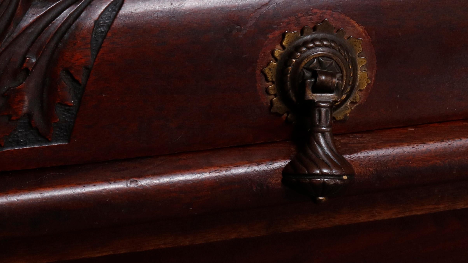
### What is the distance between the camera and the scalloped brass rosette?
41.6 cm

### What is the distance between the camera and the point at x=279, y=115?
42.7 cm

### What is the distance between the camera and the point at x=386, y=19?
42.2 cm

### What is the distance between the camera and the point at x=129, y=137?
41.5 cm

